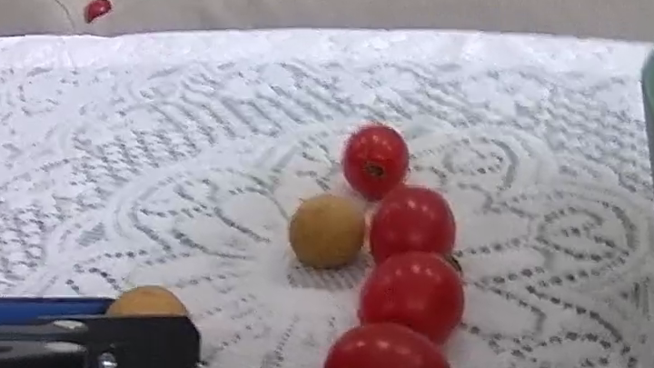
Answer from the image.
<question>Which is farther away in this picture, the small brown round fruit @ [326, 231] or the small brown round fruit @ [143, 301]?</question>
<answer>the small brown round fruit @ [326, 231]</answer>
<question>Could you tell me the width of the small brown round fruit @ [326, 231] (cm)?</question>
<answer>2.7cm</answer>
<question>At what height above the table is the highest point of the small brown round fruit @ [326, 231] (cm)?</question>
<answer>2.3cm</answer>
